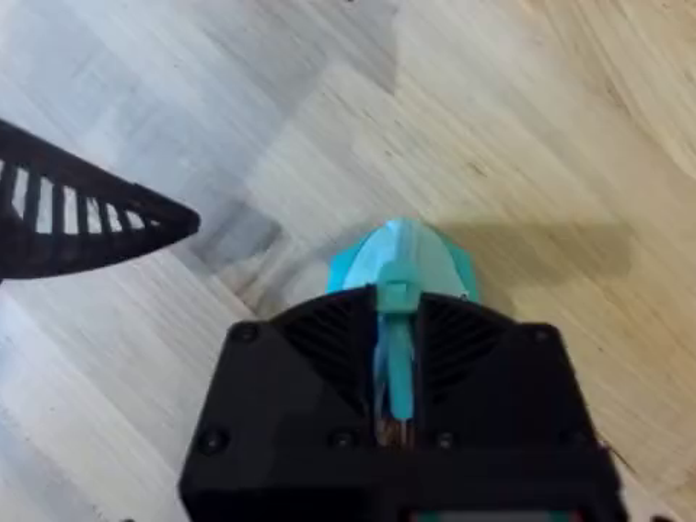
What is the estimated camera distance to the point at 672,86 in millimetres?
283

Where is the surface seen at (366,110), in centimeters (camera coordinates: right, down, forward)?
(1.0, -8.5, 29.8)

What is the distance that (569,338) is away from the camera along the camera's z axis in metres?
0.287

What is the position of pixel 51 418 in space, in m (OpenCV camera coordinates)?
(-0.164, 0.088, 0.311)

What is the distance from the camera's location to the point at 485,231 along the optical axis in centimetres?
29.1

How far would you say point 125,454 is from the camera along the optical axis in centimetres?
30.7

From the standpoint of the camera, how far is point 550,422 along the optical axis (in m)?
0.111

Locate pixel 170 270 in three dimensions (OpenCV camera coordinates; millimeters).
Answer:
(-99, 5, 306)

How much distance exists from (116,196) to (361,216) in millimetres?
146

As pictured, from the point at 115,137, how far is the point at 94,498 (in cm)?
20.2

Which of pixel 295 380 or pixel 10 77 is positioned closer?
pixel 295 380

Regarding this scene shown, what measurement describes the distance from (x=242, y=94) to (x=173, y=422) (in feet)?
0.615

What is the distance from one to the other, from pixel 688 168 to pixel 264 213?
0.238 metres

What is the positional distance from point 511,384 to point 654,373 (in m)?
0.211

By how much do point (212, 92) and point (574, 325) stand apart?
242 mm

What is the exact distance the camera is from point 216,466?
0.109m

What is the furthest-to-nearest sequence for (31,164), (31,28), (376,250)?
(31,28), (376,250), (31,164)

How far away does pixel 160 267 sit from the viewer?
30.6cm

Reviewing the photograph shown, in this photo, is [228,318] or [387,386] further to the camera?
[228,318]

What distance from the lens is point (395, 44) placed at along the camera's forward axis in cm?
29.7

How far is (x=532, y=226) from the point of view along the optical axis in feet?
0.948

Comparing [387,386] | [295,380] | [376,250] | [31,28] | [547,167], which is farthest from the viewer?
[31,28]
